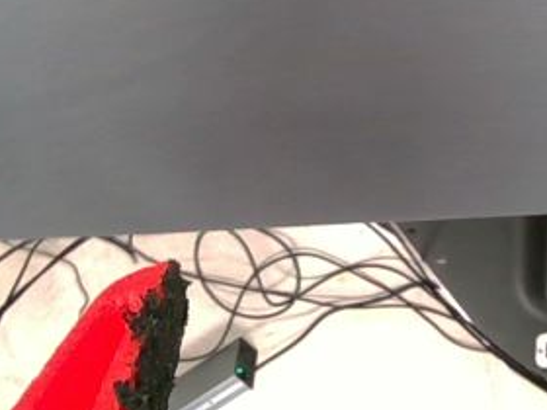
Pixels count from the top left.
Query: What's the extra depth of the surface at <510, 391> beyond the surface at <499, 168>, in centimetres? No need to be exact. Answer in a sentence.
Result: Along the viewing axis, the surface at <510, 391> lies beyond the surface at <499, 168> by 105 centimetres.
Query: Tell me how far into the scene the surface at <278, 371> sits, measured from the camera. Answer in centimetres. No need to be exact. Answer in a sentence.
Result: From the viewpoint of this photo, the surface at <278, 371> is 130 centimetres away.
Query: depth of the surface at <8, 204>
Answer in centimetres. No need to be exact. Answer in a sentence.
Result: In camera coordinates, the surface at <8, 204> has a depth of 25 centimetres.
